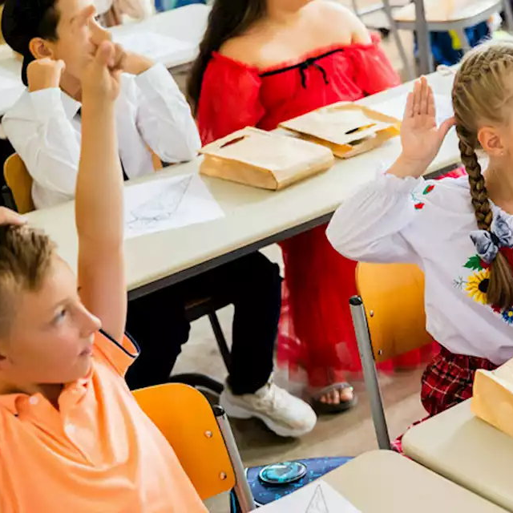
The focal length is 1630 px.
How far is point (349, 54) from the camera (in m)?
3.490
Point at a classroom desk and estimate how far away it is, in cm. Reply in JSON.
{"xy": [249, 212], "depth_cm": 285.4}
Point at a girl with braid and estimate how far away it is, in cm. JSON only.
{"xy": [493, 218], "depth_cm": 244.1}
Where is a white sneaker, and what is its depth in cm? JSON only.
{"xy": [271, 409], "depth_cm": 320.8}
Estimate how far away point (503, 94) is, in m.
2.388
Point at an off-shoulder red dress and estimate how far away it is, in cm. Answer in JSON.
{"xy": [311, 248], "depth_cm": 337.1}
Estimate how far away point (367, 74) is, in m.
3.507
